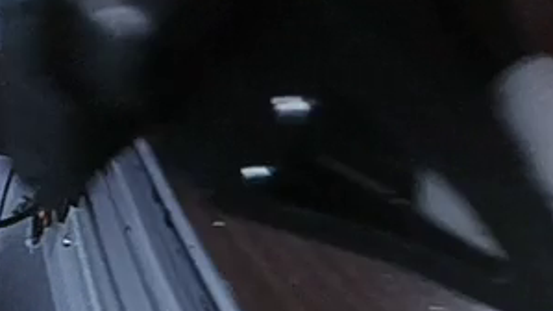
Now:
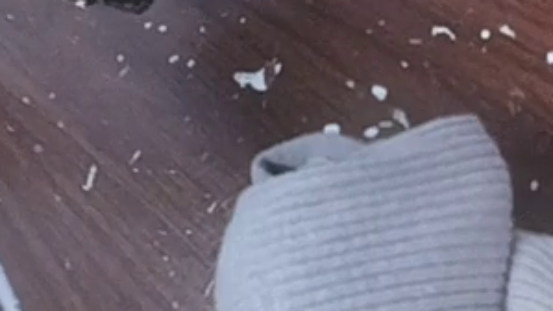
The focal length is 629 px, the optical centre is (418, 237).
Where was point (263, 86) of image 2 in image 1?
hidden
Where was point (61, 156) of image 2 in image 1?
hidden
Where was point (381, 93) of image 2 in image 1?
out of view
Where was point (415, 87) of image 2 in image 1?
out of view
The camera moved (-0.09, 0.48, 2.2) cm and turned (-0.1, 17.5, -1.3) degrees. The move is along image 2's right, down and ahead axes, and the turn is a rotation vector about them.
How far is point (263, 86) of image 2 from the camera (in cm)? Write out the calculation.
Match in image 1: hidden, so can't triangulate
Depth by eye ~ 14.3 cm
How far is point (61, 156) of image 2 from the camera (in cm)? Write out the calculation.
Match in image 1: hidden, so can't triangulate
Depth by eye ~ 17.9 cm
